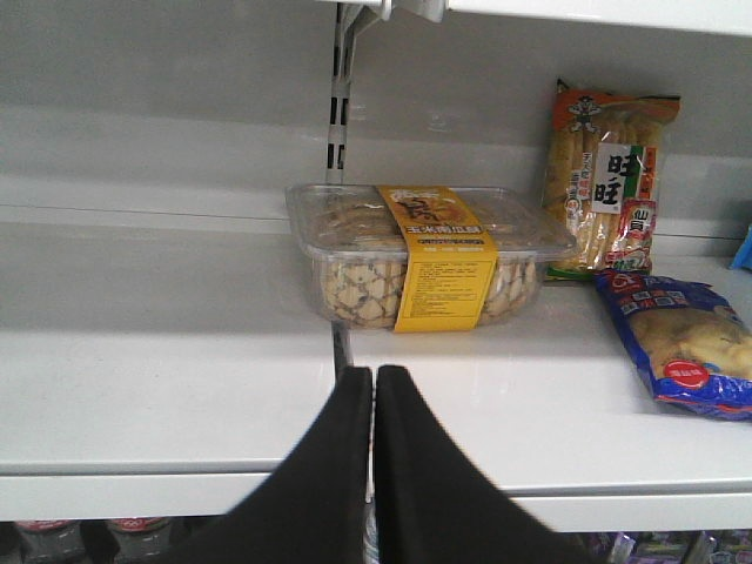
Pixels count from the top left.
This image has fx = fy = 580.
1. Is the yellow label at (x=452, y=252) on the gripper's right or left side?
Right for the yellow label at (x=452, y=252).
2. How much reach is still needed along the approach axis to get level with the yellow label at (x=452, y=252), in millimeters?
Still 335 mm.
